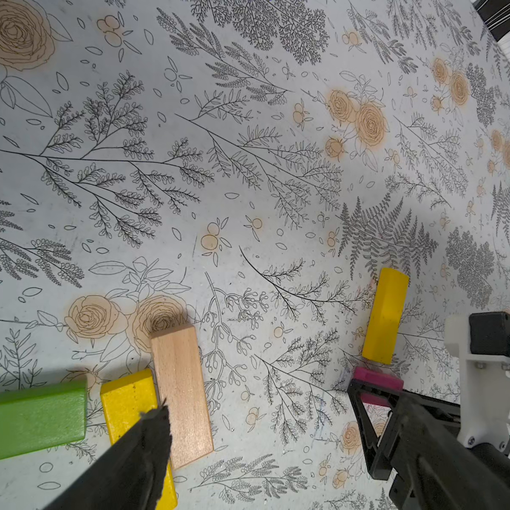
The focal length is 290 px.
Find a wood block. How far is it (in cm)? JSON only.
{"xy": [174, 346], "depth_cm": 19.6}
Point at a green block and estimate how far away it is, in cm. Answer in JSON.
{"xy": [9, 423], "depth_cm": 15.7}
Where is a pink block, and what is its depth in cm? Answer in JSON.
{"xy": [381, 379], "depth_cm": 29.0}
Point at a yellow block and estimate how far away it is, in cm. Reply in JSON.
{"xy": [392, 284], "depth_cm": 29.9}
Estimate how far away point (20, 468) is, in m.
0.172
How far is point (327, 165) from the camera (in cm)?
27.1
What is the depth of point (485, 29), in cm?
39.5
